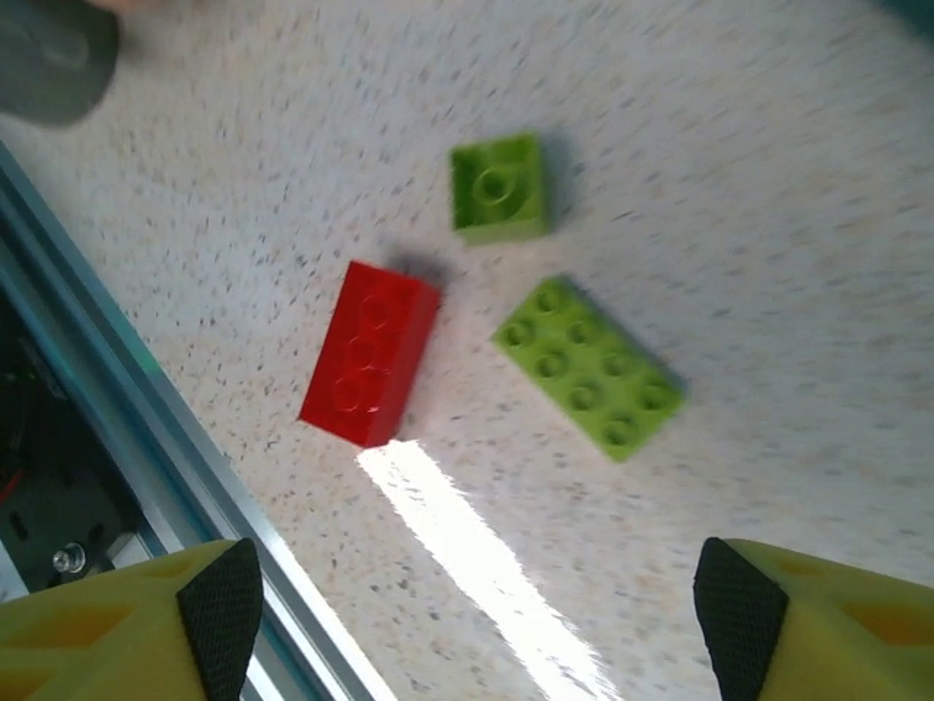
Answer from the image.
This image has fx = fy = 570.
Q: Which direction, right or left, in the camera's frame, would you tell someone to slide the gripper so it sits level with the green brick at (601,378) side to side?
A: Right
Q: A sideways reach starts at the green brick at (601,378) and ends at the red lego at (384,313). Which image direction is that, left or right?
A: Left
